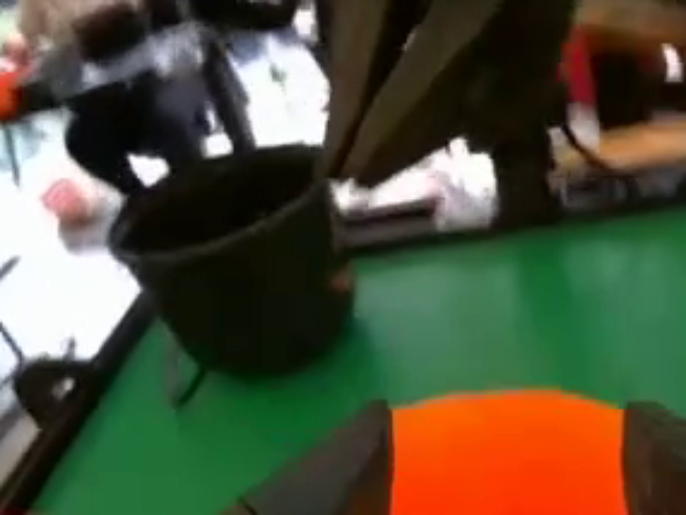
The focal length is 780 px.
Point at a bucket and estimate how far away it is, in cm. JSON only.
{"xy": [232, 280], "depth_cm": 53.1}
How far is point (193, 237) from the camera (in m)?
0.65
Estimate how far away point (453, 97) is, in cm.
20.1
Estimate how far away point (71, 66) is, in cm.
205.5
